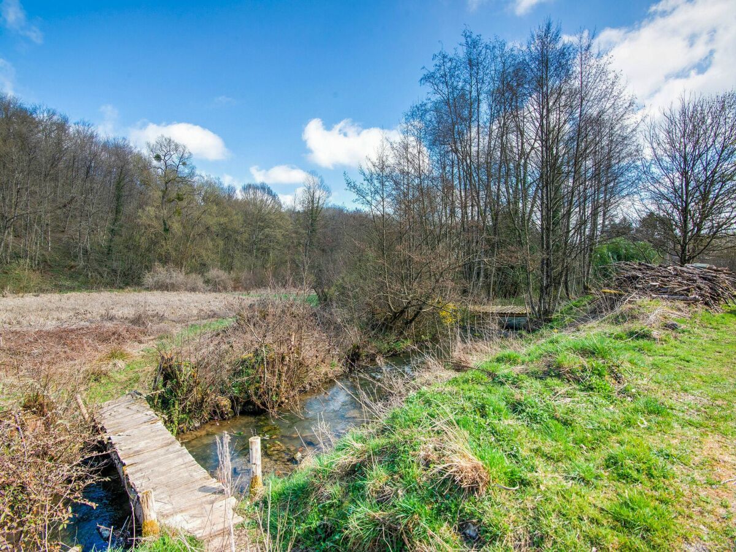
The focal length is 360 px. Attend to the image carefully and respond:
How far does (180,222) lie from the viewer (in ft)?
100.0

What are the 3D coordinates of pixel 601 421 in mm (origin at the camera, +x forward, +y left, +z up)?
(4168, -2698, -1680)

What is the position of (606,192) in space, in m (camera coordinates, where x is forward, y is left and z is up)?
(17.34, -11.43, 4.02)

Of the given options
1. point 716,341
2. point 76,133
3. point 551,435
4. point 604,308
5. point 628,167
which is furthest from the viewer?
point 76,133

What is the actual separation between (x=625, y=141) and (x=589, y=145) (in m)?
4.95

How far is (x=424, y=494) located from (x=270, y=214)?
36436 mm

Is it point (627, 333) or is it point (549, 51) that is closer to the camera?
point (627, 333)

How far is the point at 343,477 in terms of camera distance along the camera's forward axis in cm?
416

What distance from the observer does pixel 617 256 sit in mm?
20859

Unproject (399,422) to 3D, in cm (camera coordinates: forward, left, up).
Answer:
(461, -40, -187)

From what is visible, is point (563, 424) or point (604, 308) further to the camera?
point (604, 308)

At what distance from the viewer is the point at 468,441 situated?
12.5 ft

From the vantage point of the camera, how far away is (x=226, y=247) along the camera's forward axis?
118ft

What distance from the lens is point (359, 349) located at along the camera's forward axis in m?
12.8

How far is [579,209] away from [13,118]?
38.7m

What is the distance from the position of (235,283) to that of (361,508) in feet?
102

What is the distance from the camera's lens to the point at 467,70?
60.0 feet

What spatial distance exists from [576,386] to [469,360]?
273 cm

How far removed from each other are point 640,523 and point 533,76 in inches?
590

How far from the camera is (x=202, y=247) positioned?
31750mm

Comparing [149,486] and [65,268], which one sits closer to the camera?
[149,486]

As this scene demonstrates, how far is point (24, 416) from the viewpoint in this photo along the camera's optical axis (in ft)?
15.4

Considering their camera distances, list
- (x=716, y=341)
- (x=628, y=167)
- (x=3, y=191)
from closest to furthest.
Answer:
(x=716, y=341), (x=628, y=167), (x=3, y=191)
